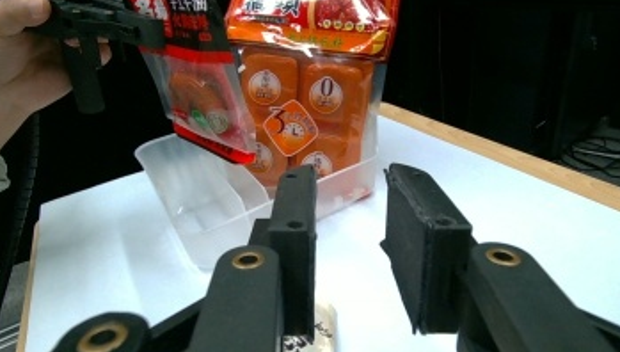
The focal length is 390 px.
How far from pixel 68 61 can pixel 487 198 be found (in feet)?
1.422

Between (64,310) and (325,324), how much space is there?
0.238 meters

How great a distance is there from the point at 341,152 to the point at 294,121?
0.062 meters

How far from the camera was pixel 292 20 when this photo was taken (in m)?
0.401

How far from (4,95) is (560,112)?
1685mm

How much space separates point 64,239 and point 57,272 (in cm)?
6.1

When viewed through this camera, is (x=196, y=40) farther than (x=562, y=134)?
No

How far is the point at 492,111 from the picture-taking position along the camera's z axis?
1.612 metres

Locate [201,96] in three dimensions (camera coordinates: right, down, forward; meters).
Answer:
(-0.082, -0.060, 0.292)

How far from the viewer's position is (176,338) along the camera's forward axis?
0.211 feet

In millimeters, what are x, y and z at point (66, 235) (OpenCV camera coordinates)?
(-280, 68, 450)

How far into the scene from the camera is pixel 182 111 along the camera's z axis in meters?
0.319

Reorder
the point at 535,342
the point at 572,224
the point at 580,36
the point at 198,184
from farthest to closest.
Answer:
the point at 580,36 > the point at 198,184 > the point at 572,224 > the point at 535,342

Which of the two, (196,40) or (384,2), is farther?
(384,2)

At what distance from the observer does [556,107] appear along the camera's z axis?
147.2 cm

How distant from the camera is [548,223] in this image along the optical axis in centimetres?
36.1

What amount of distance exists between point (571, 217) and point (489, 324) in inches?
14.77

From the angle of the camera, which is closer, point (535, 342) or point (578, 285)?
point (535, 342)

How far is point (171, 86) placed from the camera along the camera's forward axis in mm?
313

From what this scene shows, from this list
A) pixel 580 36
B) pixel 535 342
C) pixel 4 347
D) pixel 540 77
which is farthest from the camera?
pixel 540 77

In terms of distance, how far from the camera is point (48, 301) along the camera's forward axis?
14.19 inches

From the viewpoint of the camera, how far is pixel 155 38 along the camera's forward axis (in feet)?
0.961

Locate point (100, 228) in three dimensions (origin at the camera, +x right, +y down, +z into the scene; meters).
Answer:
(-0.243, 0.061, 0.453)
